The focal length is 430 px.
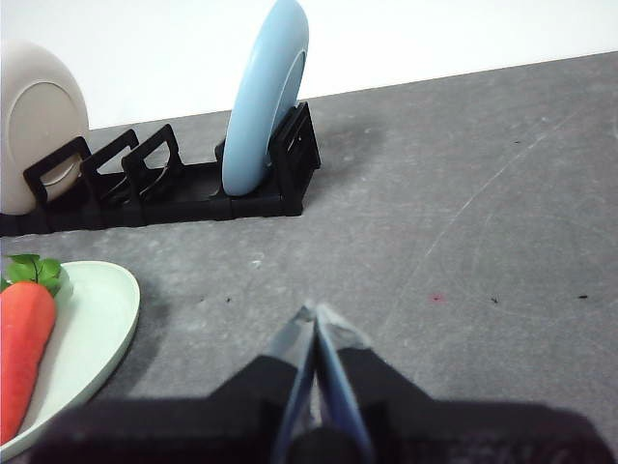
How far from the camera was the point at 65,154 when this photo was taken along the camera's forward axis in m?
0.52

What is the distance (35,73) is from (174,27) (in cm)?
33.1

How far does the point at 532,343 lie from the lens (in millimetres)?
255

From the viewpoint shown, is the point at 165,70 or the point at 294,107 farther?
the point at 165,70

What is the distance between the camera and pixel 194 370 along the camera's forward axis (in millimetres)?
291

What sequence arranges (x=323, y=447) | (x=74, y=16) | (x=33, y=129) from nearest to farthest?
(x=323, y=447) < (x=33, y=129) < (x=74, y=16)

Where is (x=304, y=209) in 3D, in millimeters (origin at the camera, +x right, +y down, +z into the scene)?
(-12, -22, 442)

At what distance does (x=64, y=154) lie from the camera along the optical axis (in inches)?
20.56

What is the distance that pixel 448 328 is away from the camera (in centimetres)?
27.7

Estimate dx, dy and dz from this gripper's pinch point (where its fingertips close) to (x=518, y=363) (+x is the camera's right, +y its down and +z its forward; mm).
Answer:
(113, 49, 112)

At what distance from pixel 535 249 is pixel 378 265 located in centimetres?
11.4

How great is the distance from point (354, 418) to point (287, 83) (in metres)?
0.35

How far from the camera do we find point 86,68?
79.6 centimetres

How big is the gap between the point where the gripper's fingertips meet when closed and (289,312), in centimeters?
18.8

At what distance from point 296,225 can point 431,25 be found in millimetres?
440

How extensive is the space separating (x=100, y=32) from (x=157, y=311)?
626mm

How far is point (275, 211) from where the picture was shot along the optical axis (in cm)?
43.8

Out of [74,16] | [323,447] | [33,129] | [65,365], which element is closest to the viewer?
[323,447]

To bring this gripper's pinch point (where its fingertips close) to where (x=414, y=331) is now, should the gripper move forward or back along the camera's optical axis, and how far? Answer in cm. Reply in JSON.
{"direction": "forward", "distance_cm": 14.7}

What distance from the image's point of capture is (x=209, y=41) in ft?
2.42

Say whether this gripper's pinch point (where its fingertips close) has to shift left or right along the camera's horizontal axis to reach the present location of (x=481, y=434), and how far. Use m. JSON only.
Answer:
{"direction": "right", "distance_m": 0.020}

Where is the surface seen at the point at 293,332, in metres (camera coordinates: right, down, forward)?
(-0.006, 0.025, 0.108)

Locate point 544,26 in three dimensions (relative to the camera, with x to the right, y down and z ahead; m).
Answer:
(0.333, -0.299, 0.640)

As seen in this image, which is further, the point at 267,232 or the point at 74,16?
the point at 74,16

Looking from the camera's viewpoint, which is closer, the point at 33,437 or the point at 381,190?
the point at 33,437

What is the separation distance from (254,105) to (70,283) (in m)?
0.23

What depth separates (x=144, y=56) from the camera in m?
0.77
